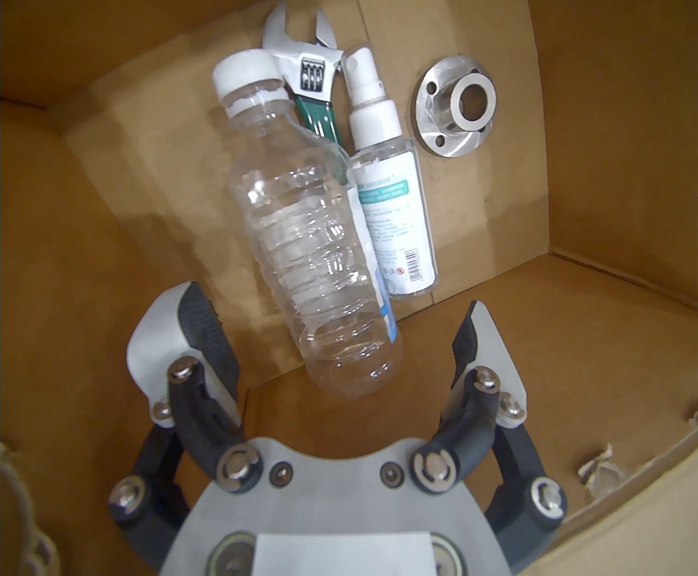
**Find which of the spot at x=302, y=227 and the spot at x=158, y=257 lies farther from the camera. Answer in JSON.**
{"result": "spot at x=158, y=257"}

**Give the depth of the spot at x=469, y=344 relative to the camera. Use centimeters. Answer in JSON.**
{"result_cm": 10.2}

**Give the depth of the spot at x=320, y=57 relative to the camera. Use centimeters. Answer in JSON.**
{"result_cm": 13.1}

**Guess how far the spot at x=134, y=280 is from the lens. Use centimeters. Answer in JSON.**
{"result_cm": 14.9}

